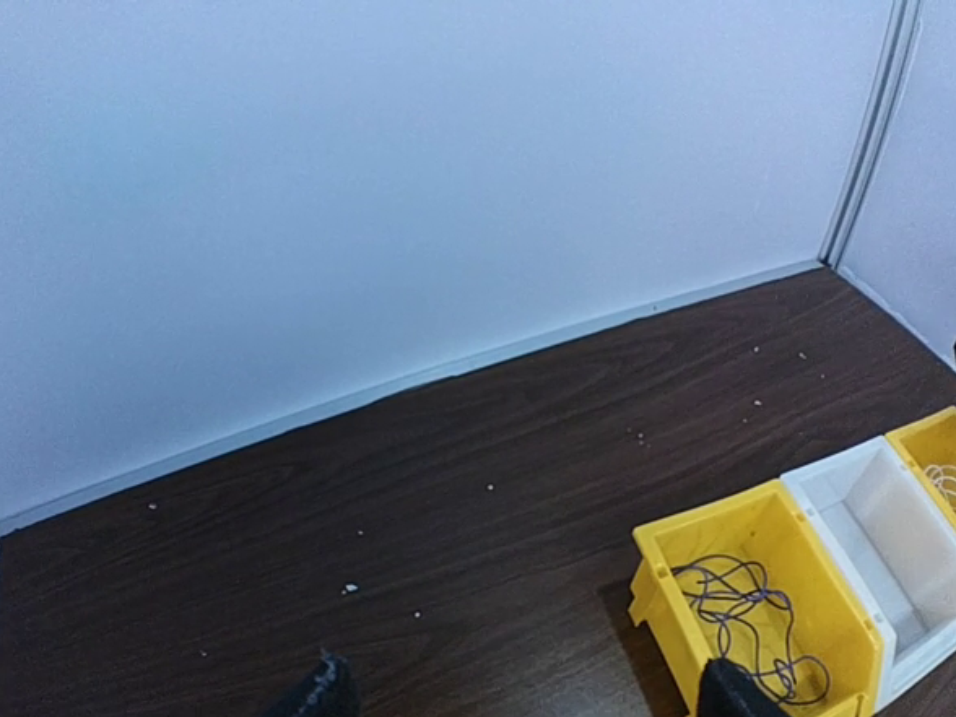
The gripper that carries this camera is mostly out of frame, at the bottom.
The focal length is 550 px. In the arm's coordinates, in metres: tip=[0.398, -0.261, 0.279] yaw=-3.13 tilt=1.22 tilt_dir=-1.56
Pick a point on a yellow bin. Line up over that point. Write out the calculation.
Yellow bin: pixel (758, 524)
Where the gripper would land: below the picture
Gap right in the picture ≈ 0.172 m
Gap up in the picture ≈ 0.176 m
Picture right, in the arm's axes = (cos(yaw), sin(yaw)) = (cos(-3.13), sin(-3.13)) = (-1.000, -0.012)
Picture up, in the arm's axes = (-sin(yaw), cos(yaw)) = (0.012, -1.000)
Move = gap right · picture right + gap up · picture up = 0.172 · (-1.000, -0.012) + 0.176 · (0.012, -1.000) = (-0.170, -0.178) m
New position = tip + move = (0.398, -0.261) + (-0.170, -0.178) = (0.228, -0.439) m
Distance to move = √((-0.170)² + (-0.178)²) = 0.246 m
Already lined up (within 0.02 m)? 0.246 ≥ 0.02, so no
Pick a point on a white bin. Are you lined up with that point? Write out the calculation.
White bin: pixel (891, 543)
Where the gripper would land: below the picture
Gap right in the picture ≈ 0.308 m
Gap up in the picture ≈ 0.162 m
Picture right, in the arm's axes = (cos(yaw), sin(yaw)) = (cos(-3.13), sin(-3.13)) = (-1.000, -0.012)
Picture up, in the arm's axes = (-sin(yaw), cos(yaw)) = (0.012, -1.000)
Move = gap right · picture right + gap up · picture up = 0.308 · (-1.000, -0.012) + 0.162 · (0.012, -1.000) = (-0.306, -0.166) m
New position = tip + move = (0.398, -0.261) + (-0.306, -0.166) = (0.092, -0.427) m
Distance to move = √((-0.306)² + (-0.166)²) = 0.348 m
Lined up (within 0.02 m)? 0.348 ≥ 0.02, so no
